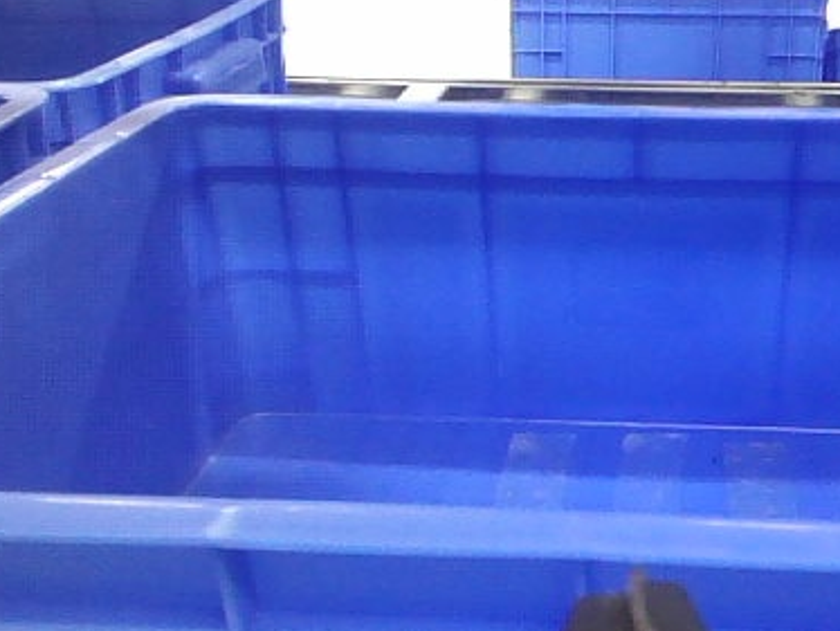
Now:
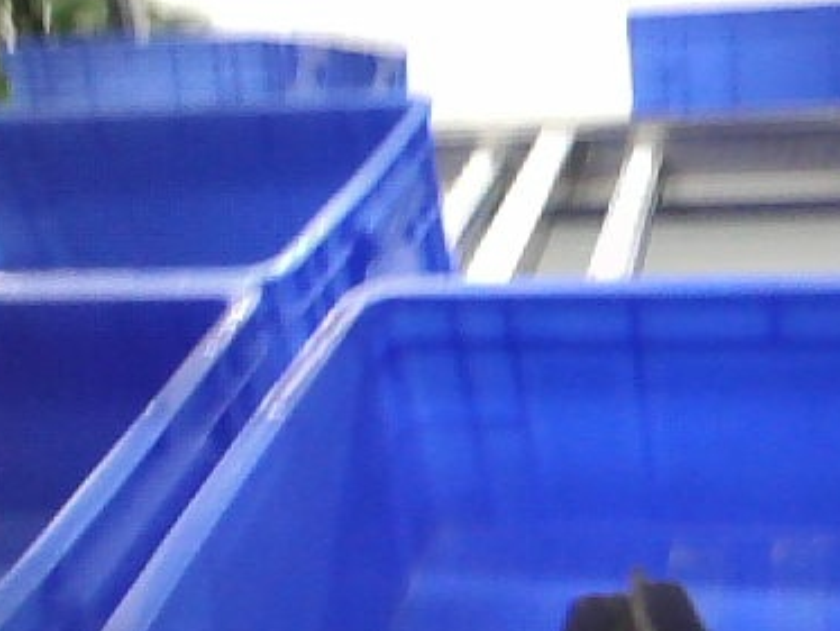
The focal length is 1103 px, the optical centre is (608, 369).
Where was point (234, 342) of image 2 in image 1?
[6, 132]
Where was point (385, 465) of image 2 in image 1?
[184, 309]
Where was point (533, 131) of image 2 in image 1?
[403, 86]
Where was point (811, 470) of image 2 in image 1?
[671, 342]
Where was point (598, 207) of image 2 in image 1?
hidden
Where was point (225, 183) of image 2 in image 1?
[45, 65]
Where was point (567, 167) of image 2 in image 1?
hidden
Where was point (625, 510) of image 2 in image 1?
[465, 388]
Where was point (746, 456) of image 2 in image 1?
[601, 324]
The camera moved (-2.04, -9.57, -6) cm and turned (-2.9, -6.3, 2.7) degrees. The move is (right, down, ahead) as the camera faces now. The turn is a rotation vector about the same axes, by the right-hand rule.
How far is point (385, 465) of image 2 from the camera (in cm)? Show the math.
Same point in image 1: (184, 309)
Lens distortion: small
Without the rotation = (184, 309) rotated by (2.9, 6.3, -2.7) degrees = (313, 273)
Disparity in y = 273 − 465 = -192 px
Pixels from centre = 273 − 369 = -96 px
Depth = (focal length × move down − pixels from centre × move ahead) / disparity = (1103 × (-9.57) − (-96) × (-6)) / (-192) = (-10555.71 − 576) / (-192) = -11131.71 / (-192) = 58.0 cm
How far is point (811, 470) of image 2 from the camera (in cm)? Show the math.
Same point in image 1: (671, 342)
Lens distortion: small
Without the rotation = (671, 342) rotated by (2.9, 6.3, -2.7) degrees = (792, 279)
Disparity in y = 279 − 470 = -191 px
Pixels from centre = 279 − 369 = -90 px
Depth = (focal length × move down − pixels from centre × move ahead) / disparity = (1103 × (-9.57) − (-90) × (-6)) / (-191) = (-10555.71 − 540) / (-191) = -11095.71 / (-191) = 58.1 cm
